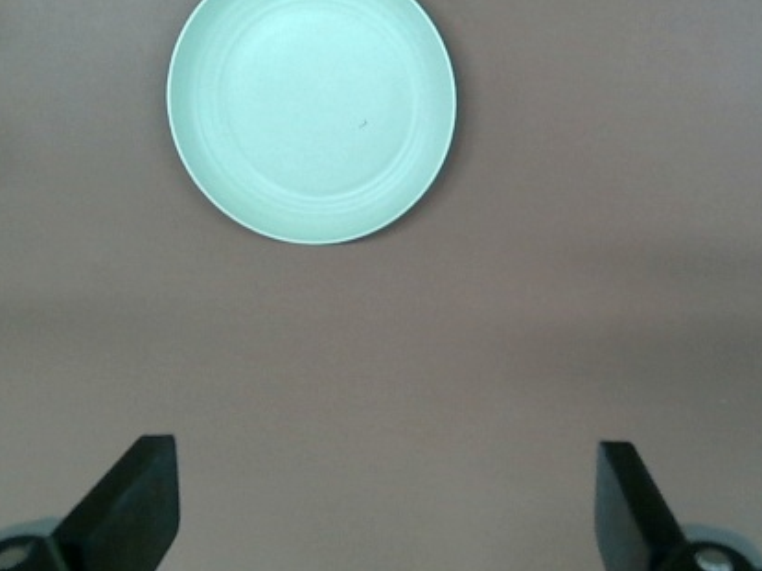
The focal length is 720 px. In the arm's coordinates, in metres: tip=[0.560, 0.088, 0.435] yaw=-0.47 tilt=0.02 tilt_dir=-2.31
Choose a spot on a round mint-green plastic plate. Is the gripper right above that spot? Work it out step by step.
Round mint-green plastic plate: at (311, 89)
Going straight down, the gripper lands at: (425, 194)
Gap right in the picture ≈ -0.090 m
Gap up in the picture ≈ 0.088 m
Picture right, in the arm's axes = (cos(yaw), sin(yaw)) = (cos(-0.47), sin(-0.47)) = (0.892, -0.453)
Picture up, in the arm's axes = (-sin(yaw), cos(yaw)) = (0.453, 0.892)
Move = gap right * picture right + gap up * picture up = -0.090 * (0.892, -0.453) + 0.088 * (0.453, 0.892) = (-0.040, 0.119) m
Goal = tip + move = (0.560, 0.088) + (-0.040, 0.119) = (0.520, 0.207) m
Distance to move = sqrt((-0.040)^2 + 0.119^2) = 0.126 m
Lined up (within 0.02 m)? 0.126 >= 0.02, so no
